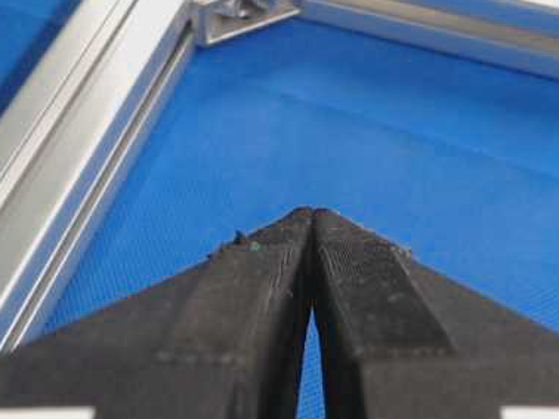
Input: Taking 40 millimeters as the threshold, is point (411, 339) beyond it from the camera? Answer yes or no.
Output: yes
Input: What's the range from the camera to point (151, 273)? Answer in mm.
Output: It's roughly 260 millimeters from the lens.
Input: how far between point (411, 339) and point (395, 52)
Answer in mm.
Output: The distance is about 245 millimeters.
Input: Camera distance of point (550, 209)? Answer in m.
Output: Maybe 0.279 meters.
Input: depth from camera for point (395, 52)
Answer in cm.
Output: Roughly 31.7 centimeters from the viewpoint.
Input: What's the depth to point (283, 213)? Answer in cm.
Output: Close to 27.2 centimeters.
